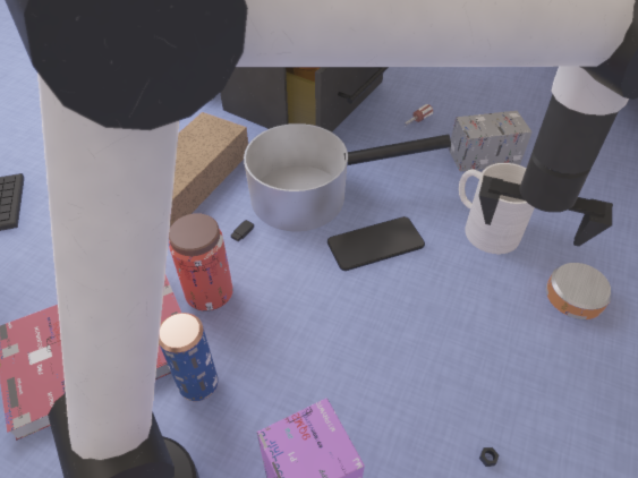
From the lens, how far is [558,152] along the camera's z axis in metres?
0.560

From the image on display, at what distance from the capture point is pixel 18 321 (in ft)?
2.487

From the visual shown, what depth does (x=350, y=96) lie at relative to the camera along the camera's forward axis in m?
1.009

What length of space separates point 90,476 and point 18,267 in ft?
1.679

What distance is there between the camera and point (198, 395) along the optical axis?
0.694 m

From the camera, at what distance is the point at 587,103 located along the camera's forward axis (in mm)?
507

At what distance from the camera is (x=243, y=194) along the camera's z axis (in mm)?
965

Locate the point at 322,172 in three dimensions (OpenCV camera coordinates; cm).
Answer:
(0.6, -12.2, 99.6)

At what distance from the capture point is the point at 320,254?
34.38 inches

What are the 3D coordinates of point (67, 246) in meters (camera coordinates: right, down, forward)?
(-0.145, 0.004, 0.312)

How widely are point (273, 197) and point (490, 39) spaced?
0.536m

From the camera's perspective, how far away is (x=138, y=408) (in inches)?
17.12

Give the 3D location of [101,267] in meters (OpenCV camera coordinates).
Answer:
(-0.127, 0.017, 0.317)

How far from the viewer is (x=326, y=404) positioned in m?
0.497

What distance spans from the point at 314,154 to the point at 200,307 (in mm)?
359
